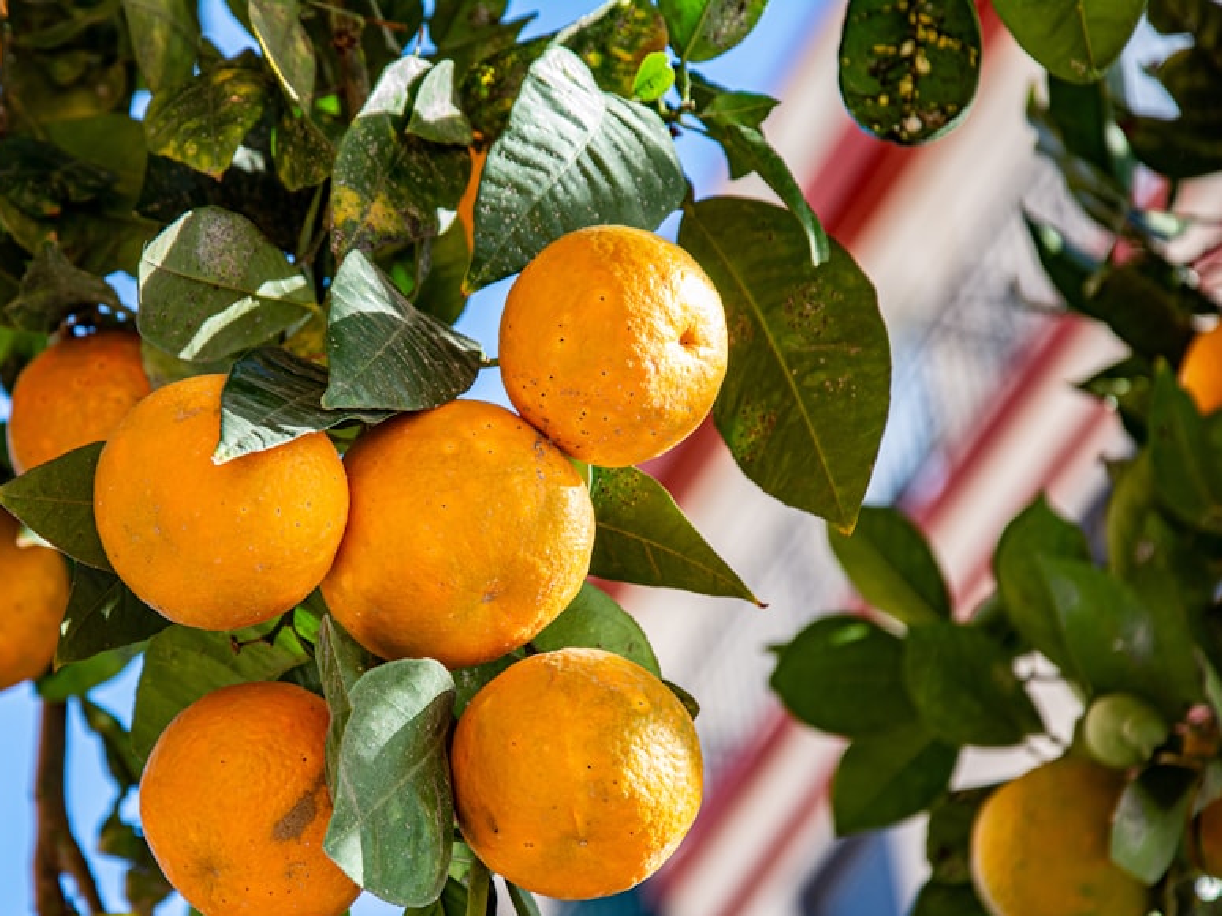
depth of the leaf with spots seen at column 793, row 355: 75 cm.
the leaf with spots seen at column 793, row 355 physical width: 5 cm.
the leaf with spots seen at column 793, row 355 major axis length: 10 cm.
the orange seen at column 458, row 536 - width: 7 cm.
